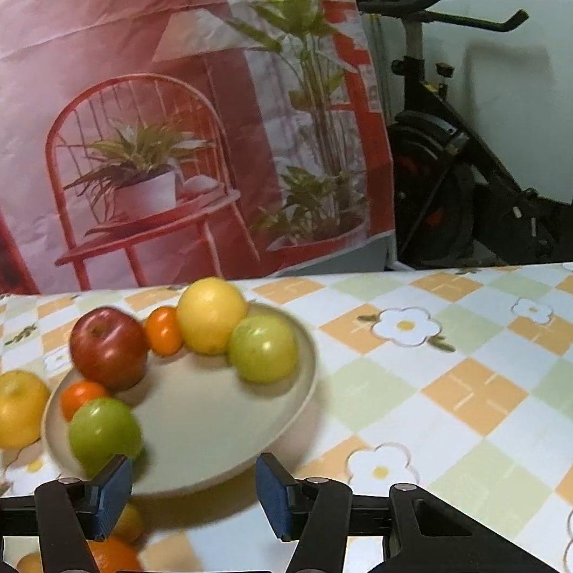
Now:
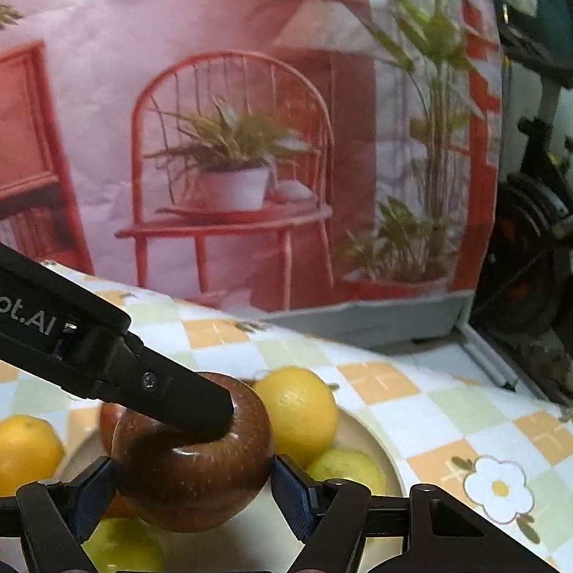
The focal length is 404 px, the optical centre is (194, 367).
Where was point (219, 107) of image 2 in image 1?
[118, 128]
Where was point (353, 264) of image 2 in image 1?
[272, 234]
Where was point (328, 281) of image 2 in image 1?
[254, 257]
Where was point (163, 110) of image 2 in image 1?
[71, 143]
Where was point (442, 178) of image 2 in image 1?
[332, 136]
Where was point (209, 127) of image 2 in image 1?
[113, 148]
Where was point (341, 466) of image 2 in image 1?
[250, 324]
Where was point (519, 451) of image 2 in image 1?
[419, 300]
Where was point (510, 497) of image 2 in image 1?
[416, 329]
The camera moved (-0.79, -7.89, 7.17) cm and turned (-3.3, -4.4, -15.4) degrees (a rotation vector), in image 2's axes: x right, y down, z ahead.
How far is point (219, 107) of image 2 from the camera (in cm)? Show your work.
In image 1: (118, 128)
Lens distortion: too large to triangulate
Estimated depth ≈ 64.8 cm
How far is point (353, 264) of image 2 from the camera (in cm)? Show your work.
In image 1: (272, 234)
Lens distortion: too large to triangulate
Estimated depth ≈ 87.9 cm
